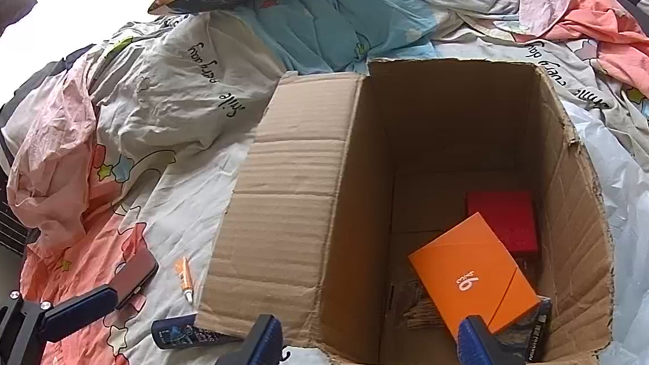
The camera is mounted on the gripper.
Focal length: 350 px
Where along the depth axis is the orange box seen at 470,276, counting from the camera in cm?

In camera coordinates, the orange box seen at 470,276 has a depth of 28.5 centimeters.

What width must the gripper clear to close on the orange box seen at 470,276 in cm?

The span of the orange box seen at 470,276 from edge to edge is 7.8 centimeters.

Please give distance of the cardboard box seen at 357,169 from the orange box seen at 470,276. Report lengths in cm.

The distance from the cardboard box seen at 357,169 to the orange box seen at 470,276 is 12.9 centimeters.

